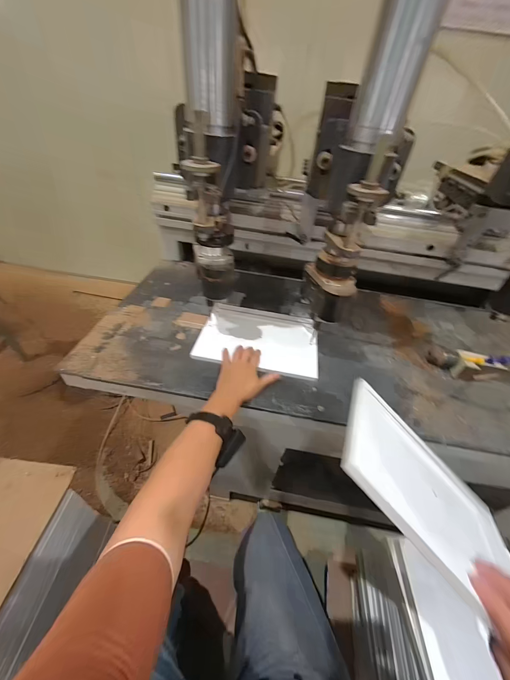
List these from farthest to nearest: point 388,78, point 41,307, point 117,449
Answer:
point 41,307 > point 117,449 > point 388,78

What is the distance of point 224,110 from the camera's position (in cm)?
41.6

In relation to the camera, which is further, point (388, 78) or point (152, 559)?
point (388, 78)

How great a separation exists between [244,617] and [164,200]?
39.87 inches

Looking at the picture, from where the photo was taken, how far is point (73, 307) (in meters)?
1.632

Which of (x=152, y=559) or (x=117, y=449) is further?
(x=117, y=449)

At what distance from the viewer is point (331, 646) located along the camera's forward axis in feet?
1.423

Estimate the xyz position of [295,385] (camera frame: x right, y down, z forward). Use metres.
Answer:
(0.089, 0.099, 0.578)

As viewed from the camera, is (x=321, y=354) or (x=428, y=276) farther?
(x=428, y=276)

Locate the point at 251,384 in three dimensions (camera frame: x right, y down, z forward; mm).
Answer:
(-6, 89, 532)

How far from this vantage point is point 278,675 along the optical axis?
15.42 inches

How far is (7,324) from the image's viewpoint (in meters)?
1.333

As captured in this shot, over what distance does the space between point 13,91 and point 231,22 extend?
107.4cm

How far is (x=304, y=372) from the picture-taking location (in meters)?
0.596

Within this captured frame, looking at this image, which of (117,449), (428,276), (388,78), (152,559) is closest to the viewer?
(152,559)

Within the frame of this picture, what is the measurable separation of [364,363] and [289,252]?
1.478 ft

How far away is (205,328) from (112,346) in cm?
21.7

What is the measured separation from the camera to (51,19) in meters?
0.824

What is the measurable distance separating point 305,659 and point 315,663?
1.6 centimetres

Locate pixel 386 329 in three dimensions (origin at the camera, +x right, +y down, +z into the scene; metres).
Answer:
(0.378, -0.031, 0.758)

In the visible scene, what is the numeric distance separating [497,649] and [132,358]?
670 mm

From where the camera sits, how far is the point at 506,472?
0.728 m

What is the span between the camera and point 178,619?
671 mm
